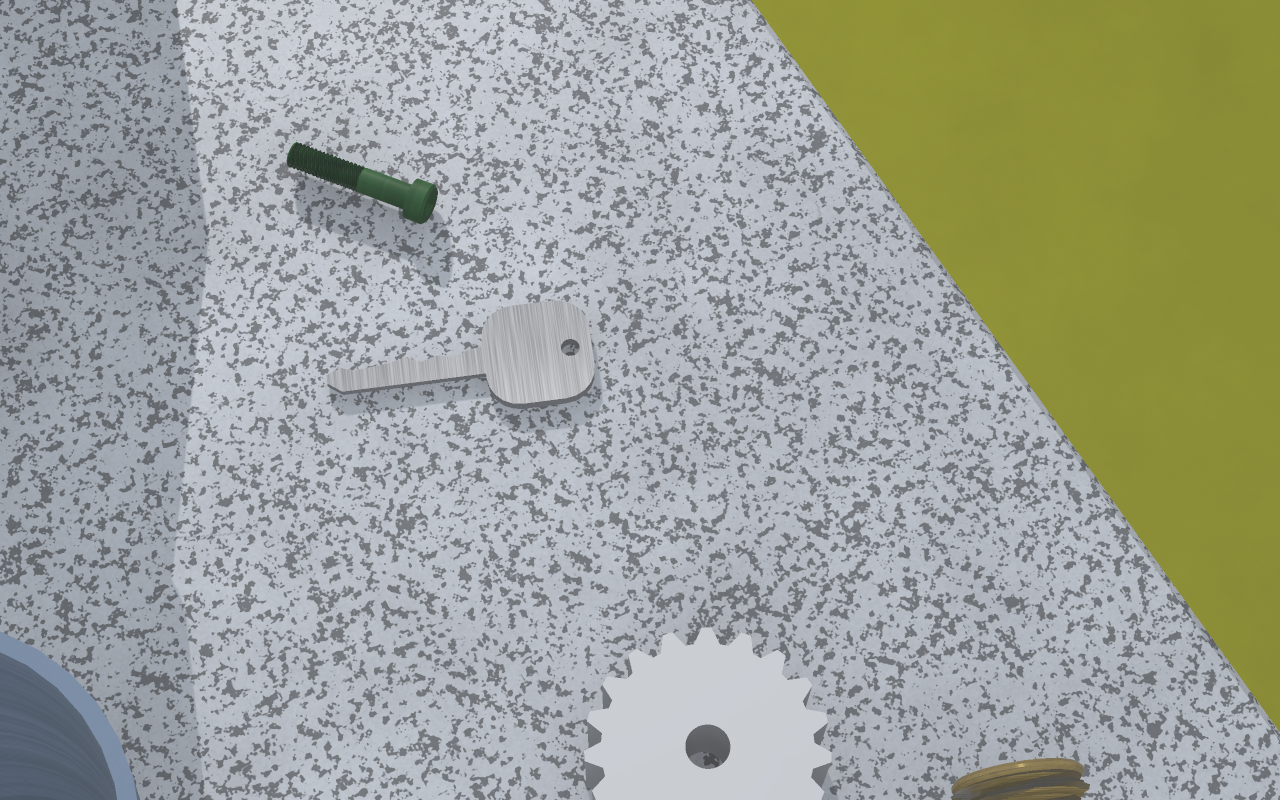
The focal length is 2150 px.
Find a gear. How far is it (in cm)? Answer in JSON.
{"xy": [709, 718], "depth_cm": 41.0}
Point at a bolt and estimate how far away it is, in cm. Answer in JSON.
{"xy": [367, 182], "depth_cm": 47.2}
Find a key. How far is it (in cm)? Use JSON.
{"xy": [503, 358], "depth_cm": 46.0}
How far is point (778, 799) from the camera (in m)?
0.404
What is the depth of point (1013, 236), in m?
1.204
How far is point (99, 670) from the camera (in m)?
0.436
